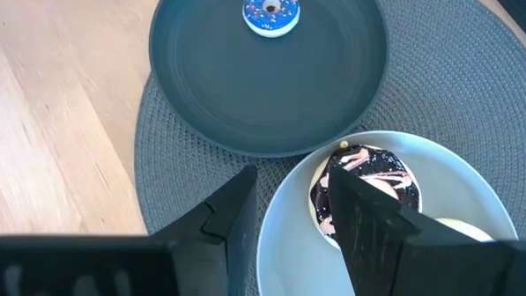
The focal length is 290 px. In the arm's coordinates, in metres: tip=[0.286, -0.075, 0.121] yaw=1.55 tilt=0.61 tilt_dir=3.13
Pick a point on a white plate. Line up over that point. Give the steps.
White plate: at (480, 181)
Where the gripper would land: (282, 198)
Gap right in the picture ~ 0.155 m
Gap up in the picture ~ 0.012 m
Picture right, in the arm's axes = (cos(yaw), sin(yaw)) = (cos(1.55), sin(1.55)) = (0.021, 1.000)
Picture up, in the arm's axes = (-sin(yaw), cos(yaw)) = (-1.000, 0.021)
Move = gap right * picture right + gap up * picture up = 0.155 * (0.021, 1.000) + 0.012 * (-1.000, 0.021) = (-0.009, 0.155) m
Target = tip + move = (0.286, -0.075) + (-0.009, 0.155) = (0.277, 0.080) m
Length of the move = sqrt((-0.009)**2 + 0.155**2) = 0.155 m
Lined up already (within 0.02 m)? 0.155 >= 0.02, so no
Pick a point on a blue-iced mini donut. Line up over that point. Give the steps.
Blue-iced mini donut: at (270, 8)
Where the gripper would land: (282, 198)
Gap right in the picture ~ -0.008 m
Gap up in the picture ~ 0.162 m
Picture right, in the arm's axes = (cos(yaw), sin(yaw)) = (cos(1.55), sin(1.55)) = (0.021, 1.000)
Picture up, in the arm's axes = (-sin(yaw), cos(yaw)) = (-1.000, 0.021)
Move = gap right * picture right + gap up * picture up = -0.008 * (0.021, 1.000) + 0.162 * (-1.000, 0.021) = (-0.162, -0.005) m
Target = tip + move = (0.286, -0.075) + (-0.162, -0.005) = (0.124, -0.080) m
Length of the move = sqrt((-0.162)**2 + (-0.005)**2) = 0.162 m
Lined up already (within 0.02 m)? 0.162 >= 0.02, so no
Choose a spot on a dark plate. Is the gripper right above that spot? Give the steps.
Dark plate: at (190, 103)
Where the gripper would land: (282, 198)
Gap right in the picture ~ -0.075 m
Gap up in the picture ~ 0.077 m
Picture right, in the arm's axes = (cos(yaw), sin(yaw)) = (cos(1.55), sin(1.55)) = (0.021, 1.000)
Picture up, in the arm's axes = (-sin(yaw), cos(yaw)) = (-1.000, 0.021)
Move = gap right * picture right + gap up * picture up = -0.075 * (0.021, 1.000) + 0.077 * (-1.000, 0.021) = (-0.079, -0.073) m
Target = tip + move = (0.286, -0.075) + (-0.079, -0.073) = (0.207, -0.148) m
Length of the move = sqrt((-0.079)**2 + (-0.073)**2) = 0.108 m
Lined up (within 0.02 m)? 0.108 >= 0.02, so no
